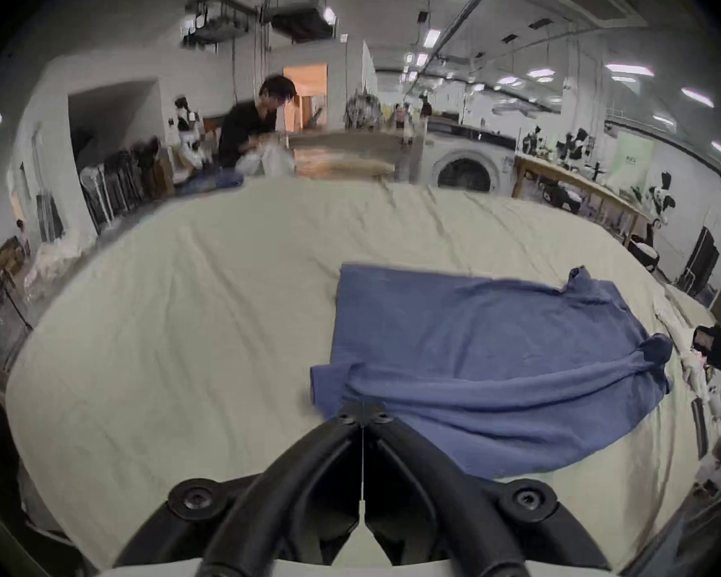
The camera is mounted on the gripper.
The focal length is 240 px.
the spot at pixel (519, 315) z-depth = 31.3 centimetres
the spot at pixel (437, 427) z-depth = 17.6 centimetres
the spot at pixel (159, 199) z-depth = 285.5 centimetres
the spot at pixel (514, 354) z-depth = 26.2 centimetres
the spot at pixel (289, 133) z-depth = 127.7 centimetres
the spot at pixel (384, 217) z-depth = 55.3 centimetres
